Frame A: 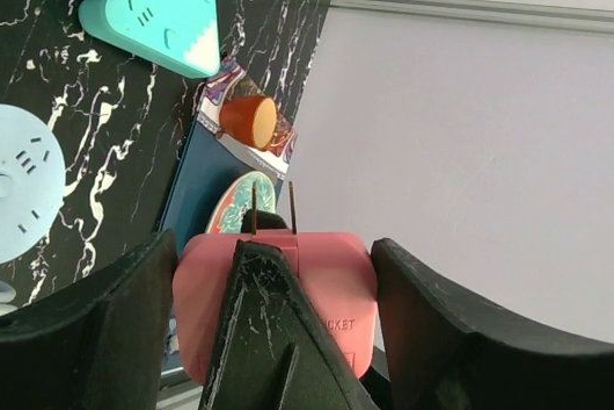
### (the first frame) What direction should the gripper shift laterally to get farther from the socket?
Right.

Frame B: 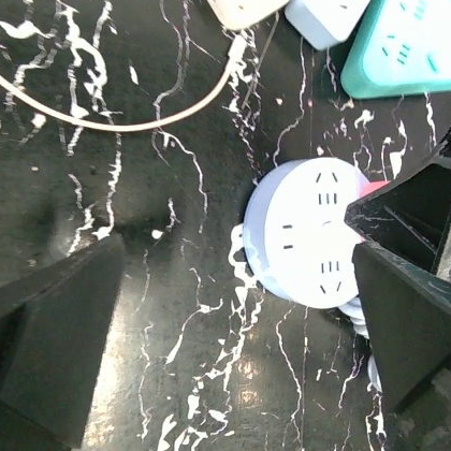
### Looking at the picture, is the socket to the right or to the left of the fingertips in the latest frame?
Right.

